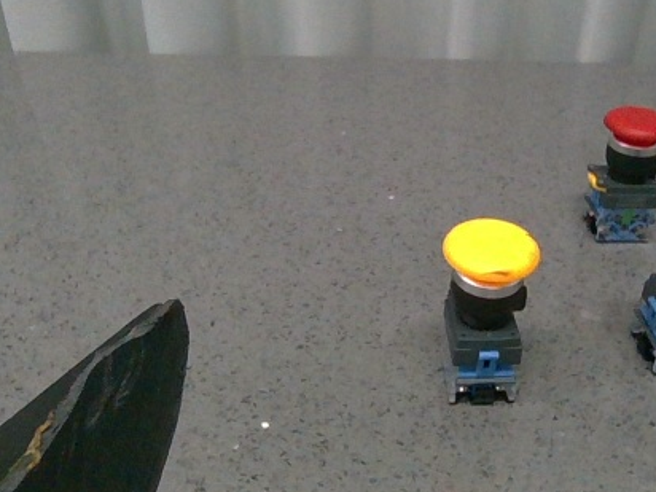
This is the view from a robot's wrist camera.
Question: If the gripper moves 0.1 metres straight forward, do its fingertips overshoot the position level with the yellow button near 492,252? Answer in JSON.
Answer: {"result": false}

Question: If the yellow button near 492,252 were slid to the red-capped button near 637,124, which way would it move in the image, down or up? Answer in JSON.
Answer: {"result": "up"}

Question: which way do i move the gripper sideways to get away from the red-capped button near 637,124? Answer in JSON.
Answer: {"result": "left"}

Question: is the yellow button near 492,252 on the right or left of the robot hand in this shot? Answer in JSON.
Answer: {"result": "right"}

